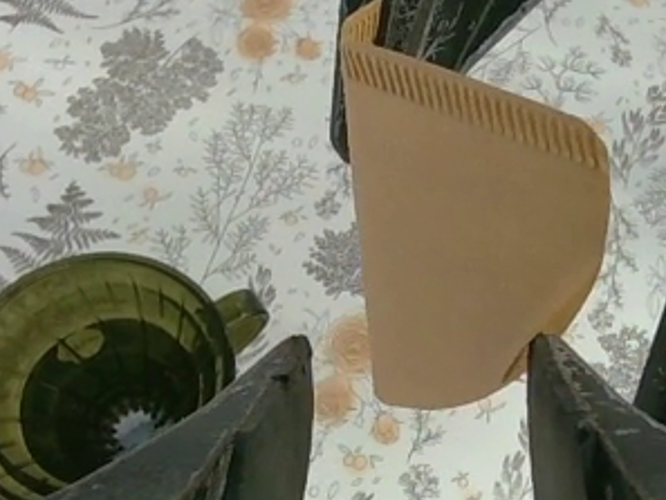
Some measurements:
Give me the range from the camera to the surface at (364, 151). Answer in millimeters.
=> That's 153 millimeters.
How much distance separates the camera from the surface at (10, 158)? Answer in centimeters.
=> Somewhere near 62.5 centimeters.
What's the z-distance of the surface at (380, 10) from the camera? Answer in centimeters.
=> Close to 15.1 centimeters.
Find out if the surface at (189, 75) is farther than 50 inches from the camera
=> No
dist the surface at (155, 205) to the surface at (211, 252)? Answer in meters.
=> Approximately 0.053 meters.
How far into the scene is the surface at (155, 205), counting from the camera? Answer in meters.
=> 0.612 meters.
